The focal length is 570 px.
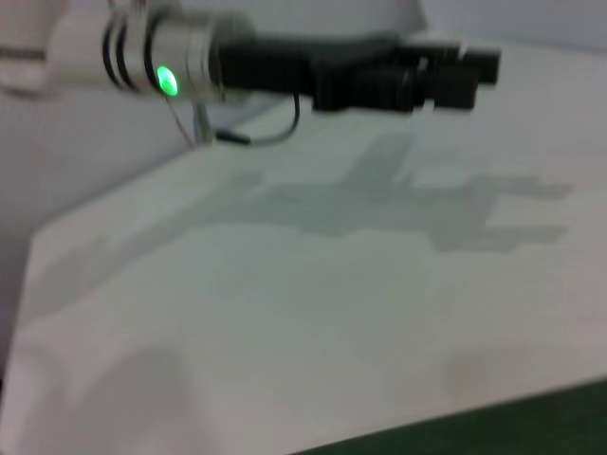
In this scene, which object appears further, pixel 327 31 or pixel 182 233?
pixel 327 31

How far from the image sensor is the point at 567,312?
1.056 ft

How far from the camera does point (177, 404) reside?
1.204 feet

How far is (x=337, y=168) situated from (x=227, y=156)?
203 mm

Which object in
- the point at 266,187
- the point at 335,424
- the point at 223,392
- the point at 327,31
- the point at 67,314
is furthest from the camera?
the point at 327,31

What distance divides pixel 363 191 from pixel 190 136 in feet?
1.048

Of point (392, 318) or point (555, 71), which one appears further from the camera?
point (555, 71)

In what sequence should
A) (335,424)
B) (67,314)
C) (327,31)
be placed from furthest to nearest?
(327,31), (67,314), (335,424)

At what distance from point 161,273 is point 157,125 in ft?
0.849

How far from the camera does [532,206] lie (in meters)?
0.419

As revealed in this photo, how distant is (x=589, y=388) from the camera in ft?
0.904

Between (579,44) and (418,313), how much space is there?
1.172 feet

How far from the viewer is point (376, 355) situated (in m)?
0.343

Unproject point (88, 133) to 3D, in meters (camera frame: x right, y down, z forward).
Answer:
(-0.262, -0.114, 0.686)

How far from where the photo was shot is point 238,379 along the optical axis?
367 millimetres

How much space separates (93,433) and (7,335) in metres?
0.432

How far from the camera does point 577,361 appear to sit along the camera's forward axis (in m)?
0.292

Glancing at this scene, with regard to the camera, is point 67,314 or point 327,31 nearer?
point 67,314

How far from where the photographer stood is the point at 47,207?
69.6 centimetres

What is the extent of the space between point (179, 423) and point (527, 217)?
0.272 m

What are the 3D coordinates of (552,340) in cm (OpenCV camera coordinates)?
(12.9, 6.0, 30.9)

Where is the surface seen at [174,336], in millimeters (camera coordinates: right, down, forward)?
(-101, 81, 433)

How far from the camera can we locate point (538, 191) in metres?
0.432
